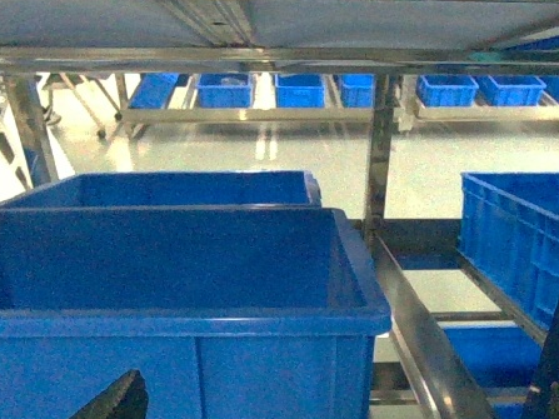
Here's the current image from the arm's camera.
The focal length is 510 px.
how much further does the gripper need to advance to be level with the blue box at (1, 338)
Give it in cm. Just the number. -> 20.1
Sideways, where's the blue box at (1, 338) compared to the fingertips, in cm? Just the number. Positive means right. -> -22.3
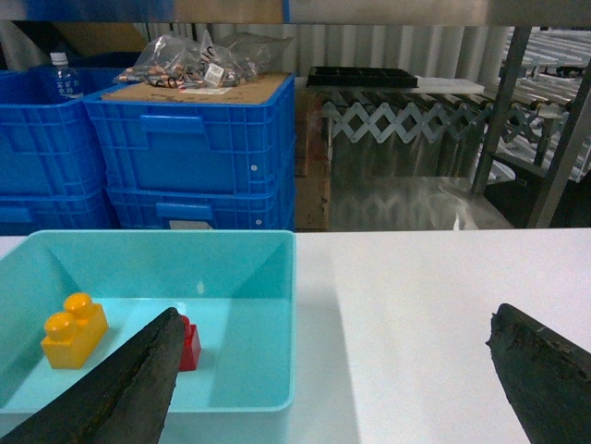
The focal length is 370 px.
how much further does the gripper need to advance to be level with the red block
Give it in cm. Just the number. -> 18.8
Sideways, where's the red block compared to the fingertips, in cm? Just the number. Count right as positive. -> -12.2
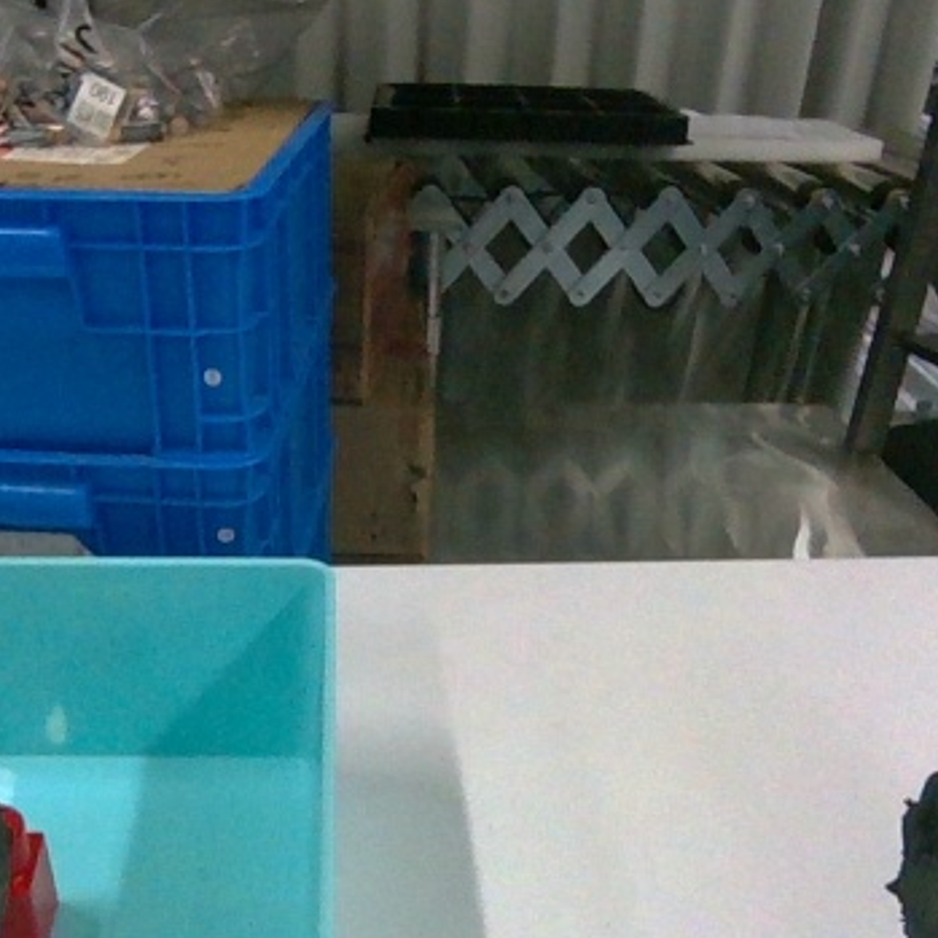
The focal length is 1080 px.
how much further does the gripper need to advance to be level with the red block
Give it in cm. Just the number. -> 18.7
Sideways, where's the red block compared to the fingertips, in cm? Just the number. Use signs: + is right. -> -12.2
